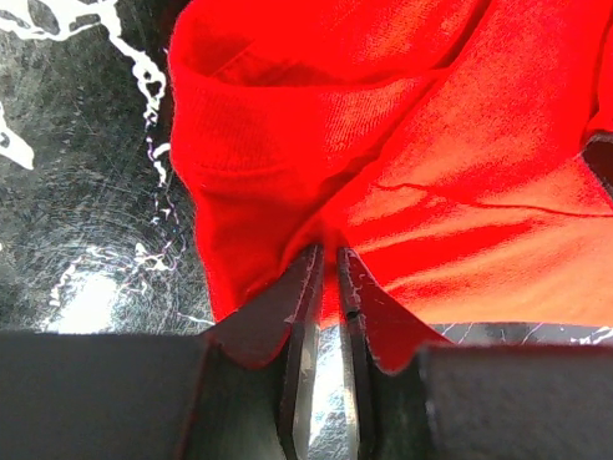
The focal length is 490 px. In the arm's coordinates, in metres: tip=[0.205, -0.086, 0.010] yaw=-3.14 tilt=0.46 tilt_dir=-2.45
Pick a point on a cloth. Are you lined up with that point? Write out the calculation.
Cloth: pixel (398, 76)
Going straight down, the gripper lands at: (325, 259)
Offset right in the image ≈ 0.018 m
Offset up in the image ≈ 0.056 m
Image right, in the arm's axes = (cos(yaw), sin(yaw)) = (cos(-3.14), sin(-3.14)) = (-1.000, -0.002)
Image up, in the arm's axes = (-sin(yaw), cos(yaw)) = (0.002, -1.000)
Move = offset right * image right + offset up * image up = 0.018 * (-1.000, -0.002) + 0.056 * (0.002, -1.000) = (-0.018, -0.056) m
Goal = tip + move = (0.205, -0.086) + (-0.018, -0.056) = (0.187, -0.142) m
Distance to move = sqrt((-0.018)^2 + (-0.056)^2) = 0.059 m
Lined up (within 0.02 m)? 0.059 >= 0.02, so no
